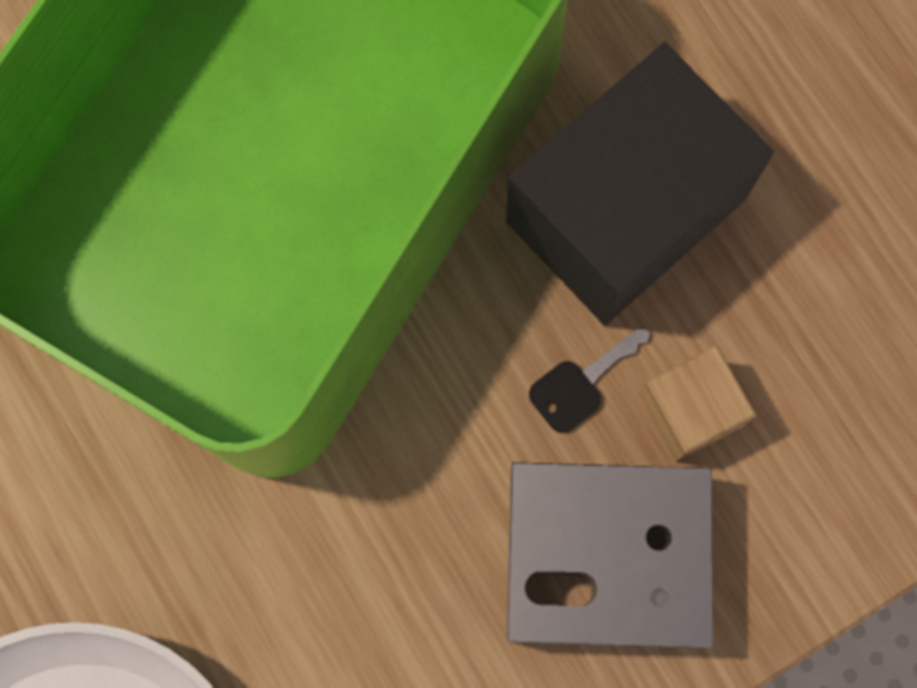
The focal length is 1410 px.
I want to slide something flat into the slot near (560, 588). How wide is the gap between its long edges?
About 1 cm
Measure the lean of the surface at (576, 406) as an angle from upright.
About 90 deg
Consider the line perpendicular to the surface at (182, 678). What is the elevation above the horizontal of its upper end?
About 31 deg
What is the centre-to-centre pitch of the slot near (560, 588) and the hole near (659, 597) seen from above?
About 3 cm
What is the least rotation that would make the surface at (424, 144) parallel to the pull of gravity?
About 90 deg
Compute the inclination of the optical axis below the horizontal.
About 78 deg
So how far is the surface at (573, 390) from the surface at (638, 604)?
About 8 cm
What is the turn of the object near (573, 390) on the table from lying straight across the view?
About 38 deg
